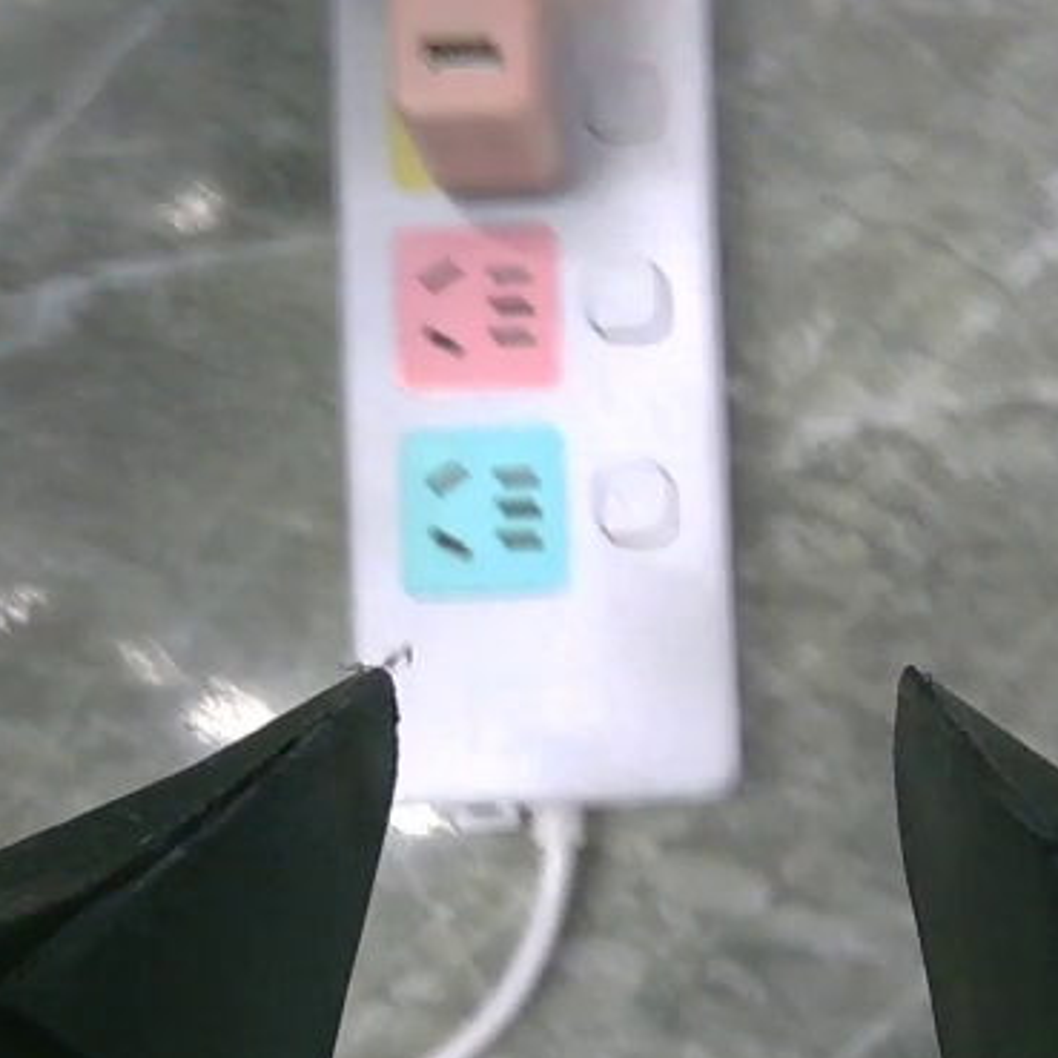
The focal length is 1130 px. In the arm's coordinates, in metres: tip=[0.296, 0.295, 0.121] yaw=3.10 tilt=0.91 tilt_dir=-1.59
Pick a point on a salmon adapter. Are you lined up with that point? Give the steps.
Salmon adapter: pixel (471, 27)
Spot straight below the gripper: (671, 667)
Offset right in the image ≈ -0.031 m
Offset up in the image ≈ 0.110 m
Image right, in the arm's axes = (cos(yaw), sin(yaw)) = (cos(3.10), sin(3.10)) = (-0.999, 0.042)
Image up, in the arm's axes = (-sin(yaw), cos(yaw)) = (-0.042, -0.999)
Move = offset right · image right + offset up · image up = -0.031 · (-0.999, 0.042) + 0.110 · (-0.042, -0.999) = (0.026, -0.111) m
Goal = tip + move = (0.296, 0.295) + (0.026, -0.111) = (0.322, 0.184) m
Distance to move = √(0.026² + (-0.111)²) = 0.114 m
Lined up (within 0.02 m)? 0.114 ≥ 0.02, so no
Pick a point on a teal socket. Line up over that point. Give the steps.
Teal socket: pixel (485, 514)
Spot straight below the gripper: (671, 667)
Offset right in the image ≈ -0.038 m
Offset up in the image ≈ 0.031 m
Image right, in the arm's axes = (cos(yaw), sin(yaw)) = (cos(3.10), sin(3.10)) = (-0.999, 0.042)
Image up, in the arm's axes = (-sin(yaw), cos(yaw)) = (-0.042, -0.999)
Move = offset right · image right + offset up · image up = -0.038 · (-0.999, 0.042) + 0.031 · (-0.042, -0.999) = (0.037, -0.033) m
Goal = tip + move = (0.296, 0.295) + (0.037, -0.033) = (0.333, 0.262) m
Distance to move = √(0.037² + (-0.033)²) = 0.050 m
Lined up before the move (within 0.02 m)? 0.050 ≥ 0.02, so no
